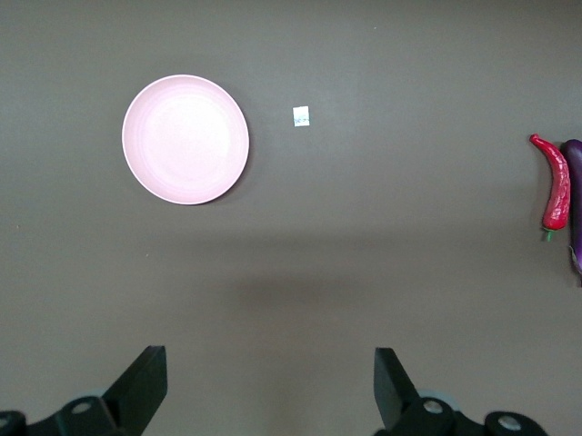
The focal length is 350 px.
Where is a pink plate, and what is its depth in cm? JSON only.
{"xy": [186, 140], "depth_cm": 56.7}
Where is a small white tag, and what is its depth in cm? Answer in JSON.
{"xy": [302, 115], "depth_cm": 56.1}
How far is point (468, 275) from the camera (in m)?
0.60
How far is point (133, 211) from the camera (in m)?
0.59
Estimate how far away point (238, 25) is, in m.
0.54
